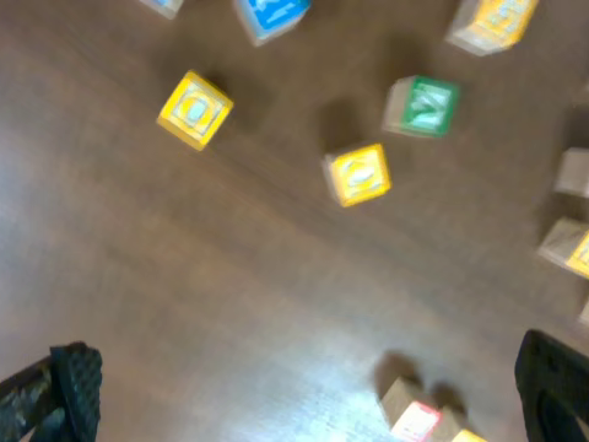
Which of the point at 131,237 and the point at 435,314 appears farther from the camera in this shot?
the point at 435,314

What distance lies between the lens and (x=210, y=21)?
0.803ft

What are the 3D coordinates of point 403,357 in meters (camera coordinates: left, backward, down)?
(-0.088, -0.322, 0.111)

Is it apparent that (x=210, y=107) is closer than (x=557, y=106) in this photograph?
Yes

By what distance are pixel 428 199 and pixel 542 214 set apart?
97 millimetres

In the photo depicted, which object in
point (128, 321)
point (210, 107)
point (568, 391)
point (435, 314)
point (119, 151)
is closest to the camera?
point (568, 391)

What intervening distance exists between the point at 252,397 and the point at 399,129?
23.2 cm

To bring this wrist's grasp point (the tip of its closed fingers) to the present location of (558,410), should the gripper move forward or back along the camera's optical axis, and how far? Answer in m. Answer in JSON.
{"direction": "back", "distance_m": 0.017}

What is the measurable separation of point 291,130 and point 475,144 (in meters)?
0.134

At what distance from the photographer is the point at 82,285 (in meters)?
0.275

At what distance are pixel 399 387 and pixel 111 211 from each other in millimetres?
255

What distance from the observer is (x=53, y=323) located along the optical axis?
0.279m

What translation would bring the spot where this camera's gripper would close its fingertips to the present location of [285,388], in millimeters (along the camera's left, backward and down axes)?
(7, -220, 99)

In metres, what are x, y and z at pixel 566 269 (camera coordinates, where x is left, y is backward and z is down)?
(-0.223, -0.323, 0.040)

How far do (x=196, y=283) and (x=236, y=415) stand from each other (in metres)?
0.117

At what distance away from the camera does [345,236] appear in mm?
290

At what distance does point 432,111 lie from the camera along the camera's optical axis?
24.6 cm

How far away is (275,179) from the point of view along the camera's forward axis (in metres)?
0.274

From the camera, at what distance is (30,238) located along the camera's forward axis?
0.861ft

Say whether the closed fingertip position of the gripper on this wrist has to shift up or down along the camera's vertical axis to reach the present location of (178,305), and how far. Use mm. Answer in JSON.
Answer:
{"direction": "down", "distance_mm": 27}

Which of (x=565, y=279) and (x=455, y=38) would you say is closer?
(x=455, y=38)

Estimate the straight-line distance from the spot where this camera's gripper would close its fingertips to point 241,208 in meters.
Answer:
0.189

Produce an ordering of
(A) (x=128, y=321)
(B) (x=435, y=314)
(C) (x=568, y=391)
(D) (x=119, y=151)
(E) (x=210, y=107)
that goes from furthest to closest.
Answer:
(B) (x=435, y=314)
(A) (x=128, y=321)
(D) (x=119, y=151)
(E) (x=210, y=107)
(C) (x=568, y=391)

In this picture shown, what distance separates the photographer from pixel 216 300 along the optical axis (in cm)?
29.0

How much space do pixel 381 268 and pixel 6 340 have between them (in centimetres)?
27.2

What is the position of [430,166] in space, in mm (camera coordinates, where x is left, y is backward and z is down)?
(-98, -286, -39)

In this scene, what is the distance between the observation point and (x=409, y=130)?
27.7 centimetres
